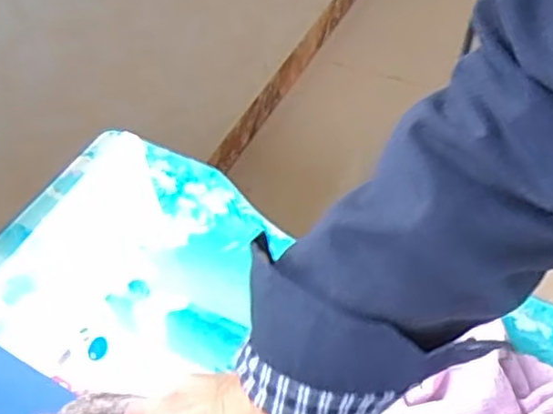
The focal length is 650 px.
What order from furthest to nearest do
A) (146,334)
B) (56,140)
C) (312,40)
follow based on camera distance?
(312,40)
(56,140)
(146,334)

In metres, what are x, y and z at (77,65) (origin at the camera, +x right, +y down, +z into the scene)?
(-0.307, -0.219, 0.981)

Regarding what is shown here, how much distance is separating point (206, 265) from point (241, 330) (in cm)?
8.7

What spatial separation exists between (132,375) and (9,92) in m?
0.471

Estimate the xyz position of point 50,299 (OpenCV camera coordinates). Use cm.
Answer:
(-24.1, 9.9, 68.2)

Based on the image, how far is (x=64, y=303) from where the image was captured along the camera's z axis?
0.680 m

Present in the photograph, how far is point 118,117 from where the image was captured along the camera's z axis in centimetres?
108.0

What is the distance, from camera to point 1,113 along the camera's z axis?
2.884ft

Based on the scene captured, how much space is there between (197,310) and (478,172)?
42.0 centimetres

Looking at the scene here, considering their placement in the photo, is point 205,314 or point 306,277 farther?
point 205,314

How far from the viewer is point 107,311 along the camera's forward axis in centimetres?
67.4

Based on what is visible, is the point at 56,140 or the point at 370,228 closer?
the point at 370,228

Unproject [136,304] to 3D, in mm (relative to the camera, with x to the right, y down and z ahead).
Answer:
(-148, 103, 680)

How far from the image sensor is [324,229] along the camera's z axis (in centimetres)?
33.2

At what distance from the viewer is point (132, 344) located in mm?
653

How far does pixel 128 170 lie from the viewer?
79.0cm

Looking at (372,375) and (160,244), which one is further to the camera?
(160,244)

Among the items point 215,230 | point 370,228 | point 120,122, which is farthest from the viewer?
point 120,122

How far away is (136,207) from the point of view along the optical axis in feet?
2.501

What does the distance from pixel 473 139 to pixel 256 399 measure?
172 millimetres

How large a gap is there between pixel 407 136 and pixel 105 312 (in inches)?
17.86

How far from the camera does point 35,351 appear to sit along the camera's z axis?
25.19 inches

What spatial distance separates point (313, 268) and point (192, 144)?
984mm
